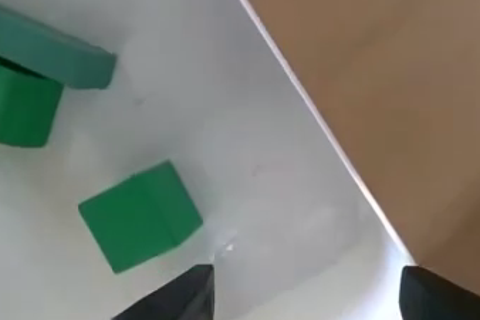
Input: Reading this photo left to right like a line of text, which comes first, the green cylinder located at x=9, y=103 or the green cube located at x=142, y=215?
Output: the green cylinder
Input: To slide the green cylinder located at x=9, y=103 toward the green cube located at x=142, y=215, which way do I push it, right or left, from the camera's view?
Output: right
